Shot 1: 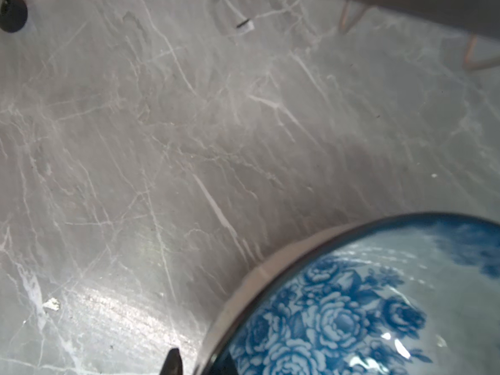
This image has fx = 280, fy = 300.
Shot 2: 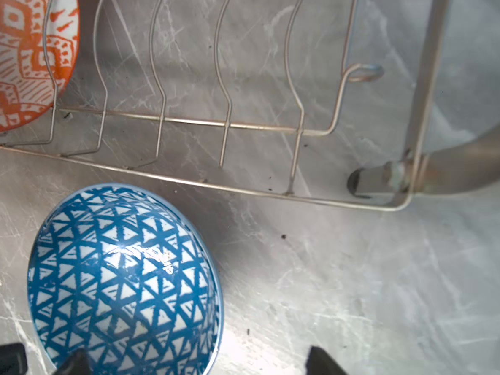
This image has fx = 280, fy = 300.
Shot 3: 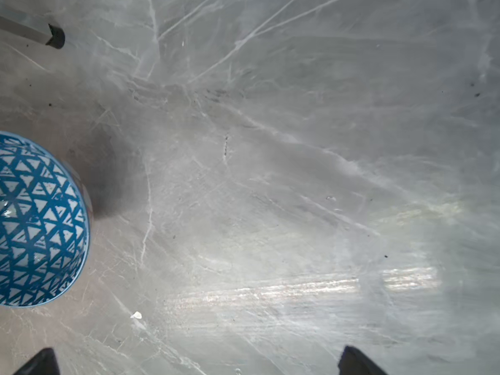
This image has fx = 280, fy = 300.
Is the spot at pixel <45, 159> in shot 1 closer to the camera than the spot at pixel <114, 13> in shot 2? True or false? True
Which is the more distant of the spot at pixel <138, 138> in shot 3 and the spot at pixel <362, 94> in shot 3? spot at pixel <138, 138> in shot 3
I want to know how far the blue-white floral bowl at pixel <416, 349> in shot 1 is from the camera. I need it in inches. 5.0
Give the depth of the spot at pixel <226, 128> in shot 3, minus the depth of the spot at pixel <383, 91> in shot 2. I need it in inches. 1.1
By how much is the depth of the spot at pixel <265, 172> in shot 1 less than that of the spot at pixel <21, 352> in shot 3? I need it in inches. 6.5
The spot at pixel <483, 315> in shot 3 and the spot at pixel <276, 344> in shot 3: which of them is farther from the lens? spot at pixel <276, 344> in shot 3
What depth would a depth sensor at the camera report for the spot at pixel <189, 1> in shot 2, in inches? 7.4
